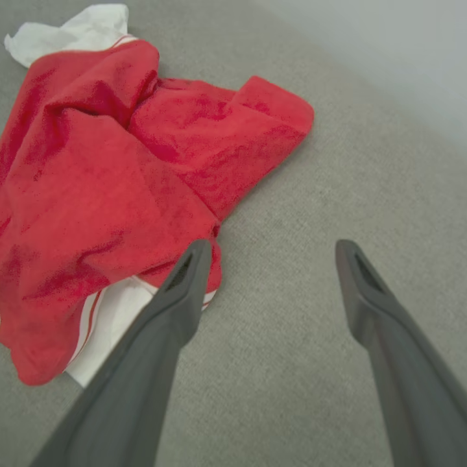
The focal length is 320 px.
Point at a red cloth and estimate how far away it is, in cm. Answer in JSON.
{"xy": [135, 151], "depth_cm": 22.1}
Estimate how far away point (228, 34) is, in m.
0.38
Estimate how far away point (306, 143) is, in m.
0.32
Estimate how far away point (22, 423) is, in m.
0.21
